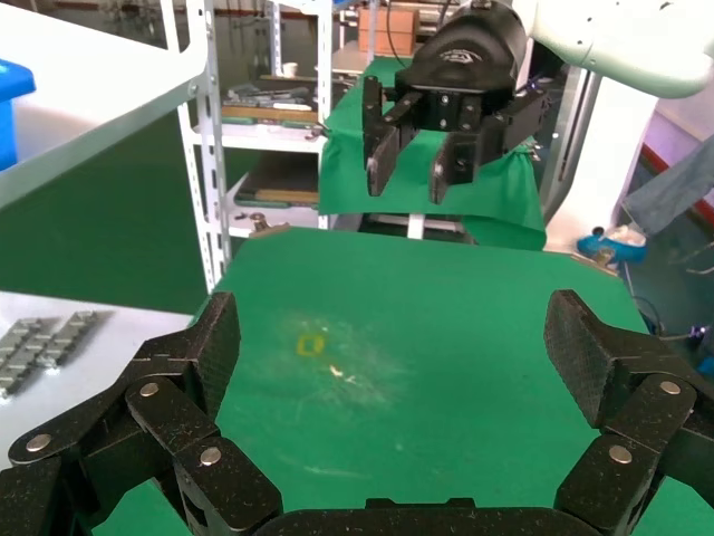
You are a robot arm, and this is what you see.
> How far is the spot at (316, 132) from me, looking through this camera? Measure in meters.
1.747 meters
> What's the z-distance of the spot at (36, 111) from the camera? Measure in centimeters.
45.7 centimeters
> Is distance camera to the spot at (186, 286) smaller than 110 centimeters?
no
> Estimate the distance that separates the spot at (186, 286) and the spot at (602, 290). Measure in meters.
1.794 meters
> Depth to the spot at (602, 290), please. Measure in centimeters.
75.0 centimeters
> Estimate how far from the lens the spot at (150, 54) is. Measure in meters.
0.583 meters
